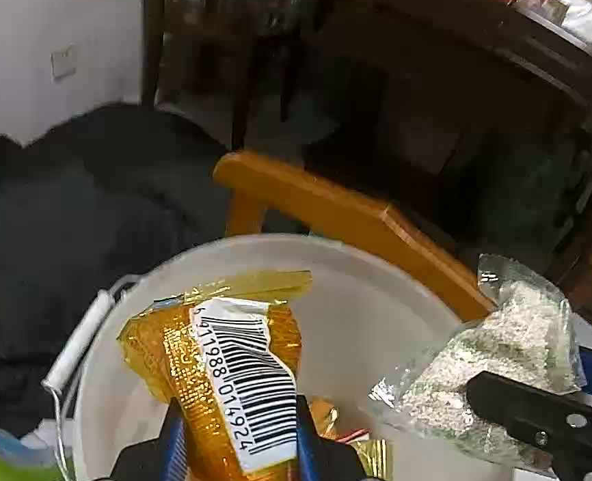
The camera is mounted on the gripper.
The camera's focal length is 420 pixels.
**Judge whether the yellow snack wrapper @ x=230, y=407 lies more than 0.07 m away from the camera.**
Yes.

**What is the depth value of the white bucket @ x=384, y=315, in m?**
0.288

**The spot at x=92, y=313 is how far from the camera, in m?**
0.221

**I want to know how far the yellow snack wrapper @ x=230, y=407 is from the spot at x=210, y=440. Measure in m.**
0.011

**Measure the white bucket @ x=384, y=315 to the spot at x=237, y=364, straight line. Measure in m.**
0.193

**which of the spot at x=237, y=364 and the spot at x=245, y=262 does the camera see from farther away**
spot at x=245, y=262

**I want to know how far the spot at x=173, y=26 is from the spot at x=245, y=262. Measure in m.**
1.257

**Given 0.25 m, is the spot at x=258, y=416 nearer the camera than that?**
Yes.

